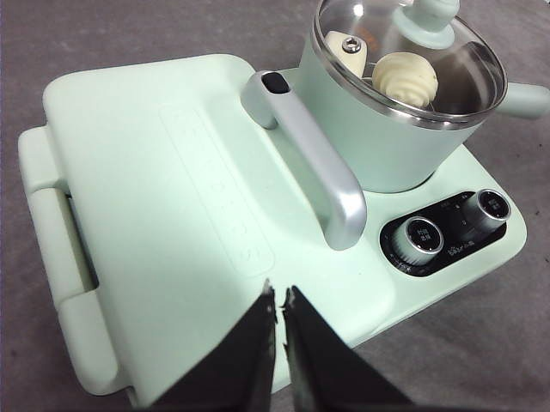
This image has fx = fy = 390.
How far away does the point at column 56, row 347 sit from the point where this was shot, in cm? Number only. 26.7
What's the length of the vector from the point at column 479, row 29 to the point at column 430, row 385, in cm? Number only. 60.2
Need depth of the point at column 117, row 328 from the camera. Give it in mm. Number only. 205
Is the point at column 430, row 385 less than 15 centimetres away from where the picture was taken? nope
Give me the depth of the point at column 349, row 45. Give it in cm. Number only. 31.7
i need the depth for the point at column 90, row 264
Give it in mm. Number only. 235
